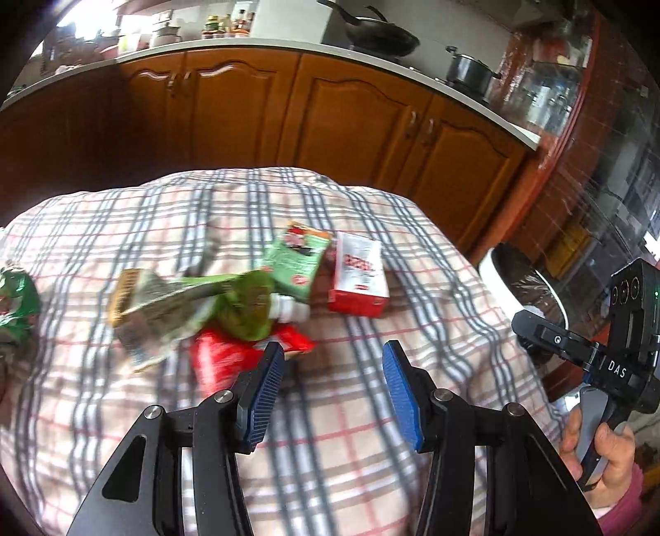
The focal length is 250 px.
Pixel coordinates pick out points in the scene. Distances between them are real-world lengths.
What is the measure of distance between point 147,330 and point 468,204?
43.45 inches

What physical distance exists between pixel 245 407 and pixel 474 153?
1.033 meters

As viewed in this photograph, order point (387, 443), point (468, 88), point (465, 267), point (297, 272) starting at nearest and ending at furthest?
point (387, 443) < point (297, 272) < point (465, 267) < point (468, 88)

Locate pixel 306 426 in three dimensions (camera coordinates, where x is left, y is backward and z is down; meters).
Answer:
(0.020, -0.155, 0.099)

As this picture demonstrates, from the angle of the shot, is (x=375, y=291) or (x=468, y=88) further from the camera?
(x=468, y=88)

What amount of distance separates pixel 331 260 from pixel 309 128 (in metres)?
0.717

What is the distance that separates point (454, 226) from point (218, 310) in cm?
107.4

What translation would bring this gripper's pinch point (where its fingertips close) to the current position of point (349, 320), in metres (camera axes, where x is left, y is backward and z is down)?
(-0.013, -0.102, 0.001)

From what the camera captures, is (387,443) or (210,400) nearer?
(210,400)

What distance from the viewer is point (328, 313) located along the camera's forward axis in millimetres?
231

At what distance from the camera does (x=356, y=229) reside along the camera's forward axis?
339mm

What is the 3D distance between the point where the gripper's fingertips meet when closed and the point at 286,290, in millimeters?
80

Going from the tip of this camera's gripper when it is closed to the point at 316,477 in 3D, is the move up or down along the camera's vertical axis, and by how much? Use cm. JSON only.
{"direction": "down", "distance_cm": 9.1}

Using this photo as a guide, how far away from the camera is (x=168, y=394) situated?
0.453 feet

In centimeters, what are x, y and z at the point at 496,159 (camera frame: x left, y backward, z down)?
(-62.9, -77.6, -47.2)

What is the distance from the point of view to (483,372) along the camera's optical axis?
21.4cm

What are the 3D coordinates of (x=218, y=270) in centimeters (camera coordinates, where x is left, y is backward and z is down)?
(11.2, -23.0, -1.0)

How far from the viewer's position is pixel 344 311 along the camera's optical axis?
23.5 cm

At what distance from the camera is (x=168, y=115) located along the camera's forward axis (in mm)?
678

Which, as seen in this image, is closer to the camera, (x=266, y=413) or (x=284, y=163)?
(x=266, y=413)

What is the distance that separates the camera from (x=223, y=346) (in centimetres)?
14.1

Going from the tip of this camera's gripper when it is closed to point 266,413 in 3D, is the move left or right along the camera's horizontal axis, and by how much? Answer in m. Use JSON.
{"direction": "left", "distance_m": 0.024}

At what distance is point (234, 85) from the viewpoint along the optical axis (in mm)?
637

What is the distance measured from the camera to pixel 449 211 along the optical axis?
3.163ft

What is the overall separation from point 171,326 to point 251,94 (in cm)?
86.6

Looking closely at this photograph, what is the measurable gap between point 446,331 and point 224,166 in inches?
37.45

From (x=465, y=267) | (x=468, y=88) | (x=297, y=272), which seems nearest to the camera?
(x=297, y=272)
